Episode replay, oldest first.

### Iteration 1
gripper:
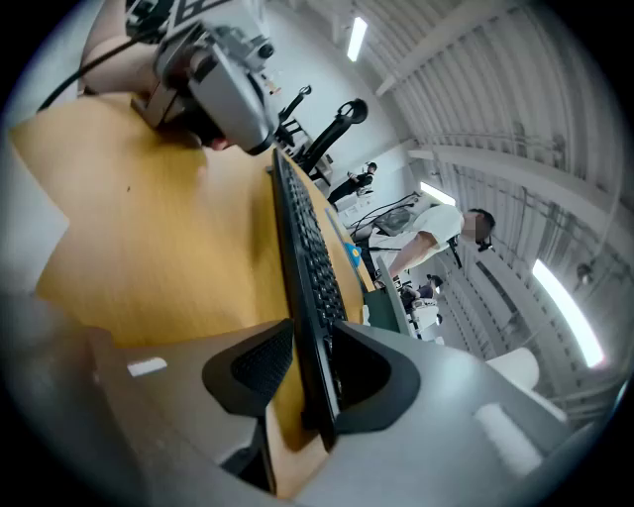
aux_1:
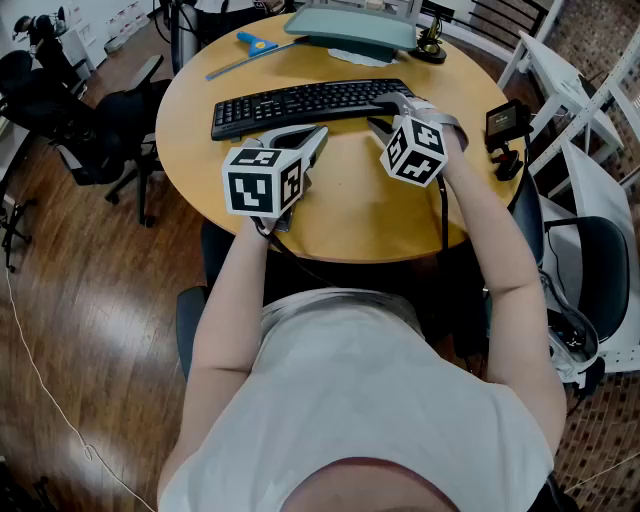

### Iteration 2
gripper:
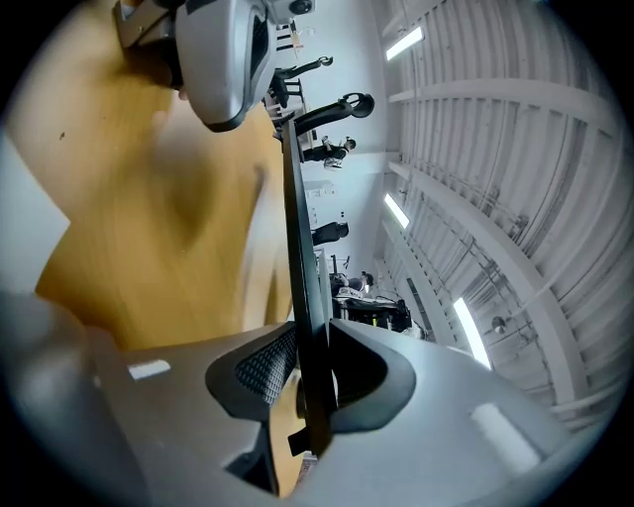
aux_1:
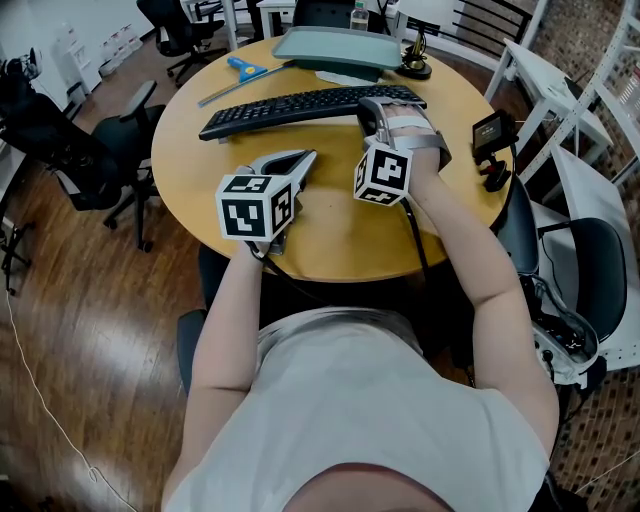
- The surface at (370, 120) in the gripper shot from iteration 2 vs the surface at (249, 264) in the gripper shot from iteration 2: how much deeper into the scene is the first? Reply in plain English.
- Something like 2594 millimeters.
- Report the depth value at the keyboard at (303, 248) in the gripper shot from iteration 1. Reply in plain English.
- 180 millimeters, roughly.
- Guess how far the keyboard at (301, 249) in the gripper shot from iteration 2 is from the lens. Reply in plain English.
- I'd estimate 114 millimeters.
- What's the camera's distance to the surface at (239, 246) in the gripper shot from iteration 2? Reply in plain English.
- That's 183 millimeters.
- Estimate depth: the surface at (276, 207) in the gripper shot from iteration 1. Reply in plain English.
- 212 millimeters or so.
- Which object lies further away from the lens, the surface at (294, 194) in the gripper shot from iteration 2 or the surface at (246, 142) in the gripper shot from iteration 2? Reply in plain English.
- The surface at (246, 142) in the gripper shot from iteration 2, by depth.
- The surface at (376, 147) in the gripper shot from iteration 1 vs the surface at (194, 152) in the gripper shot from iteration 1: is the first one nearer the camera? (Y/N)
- N
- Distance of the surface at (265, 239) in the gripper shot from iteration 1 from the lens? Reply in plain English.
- It's about 167 millimeters away.
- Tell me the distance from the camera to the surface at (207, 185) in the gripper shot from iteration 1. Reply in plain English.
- Looks like 120 millimeters.
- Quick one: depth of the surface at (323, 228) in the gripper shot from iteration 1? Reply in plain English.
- The camera is 394 millimeters from the surface at (323, 228) in the gripper shot from iteration 1.
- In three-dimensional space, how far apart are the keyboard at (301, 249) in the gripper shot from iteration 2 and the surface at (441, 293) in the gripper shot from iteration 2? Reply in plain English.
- I'd say 3498 millimeters.
